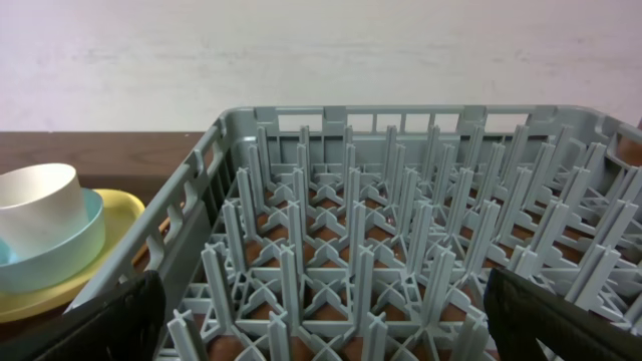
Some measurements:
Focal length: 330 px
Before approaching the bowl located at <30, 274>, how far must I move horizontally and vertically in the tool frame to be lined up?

Left by 25 cm, down by 12 cm

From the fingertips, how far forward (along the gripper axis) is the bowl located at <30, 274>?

Approx. 15 cm

